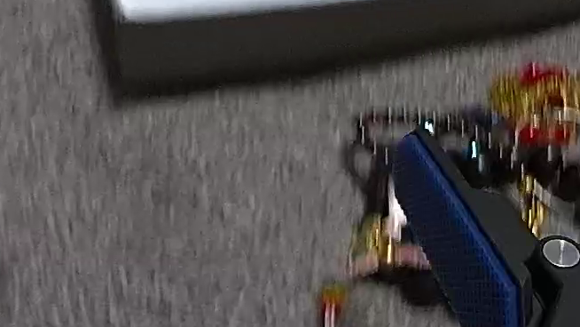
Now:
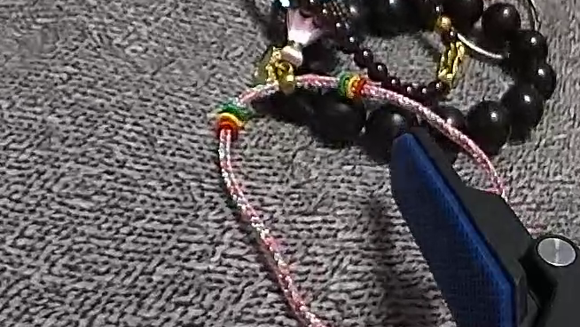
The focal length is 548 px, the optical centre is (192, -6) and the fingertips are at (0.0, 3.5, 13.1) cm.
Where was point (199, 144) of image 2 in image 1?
[305, 316]
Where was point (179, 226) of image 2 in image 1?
out of view
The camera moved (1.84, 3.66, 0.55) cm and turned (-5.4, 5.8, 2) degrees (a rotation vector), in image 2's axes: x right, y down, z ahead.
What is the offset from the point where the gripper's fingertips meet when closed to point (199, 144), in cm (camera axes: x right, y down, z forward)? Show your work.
In image 1: (305, 316)
Lens distortion: too large to triangulate
Estimated depth: about 13.4 cm
Right of the camera = (x - centre x) * depth / focal length = (199 - 192) * 13.4 / 548 = 0.2 cm
Down from the camera = (y - centre y) * depth / focal length = (144 - (-6)) * 13.4 / 548 = 3.7 cm
Offset = (right, down, depth) - fingertips = (0.2, 3.7, 13.4) - (0.0, 3.5, 13.1) = (0.2, 0.2, 0.3) cm
Would closing now pinch that exact spot? yes
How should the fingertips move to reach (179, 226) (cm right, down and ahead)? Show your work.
In image 1: out of view, so can't triangulate
Estimated depth: about 11.5 cm
Right of the camera: about -0.3 cm
Down from the camera: about 5.2 cm
Offset = (right, down, depth) - fingertips = (-0.3, 5.2, 11.5) - (0.0, 3.5, 13.1) = (-0.3, 1.7, -1.6) cm
Would closing now pinch that exact spot? maybe
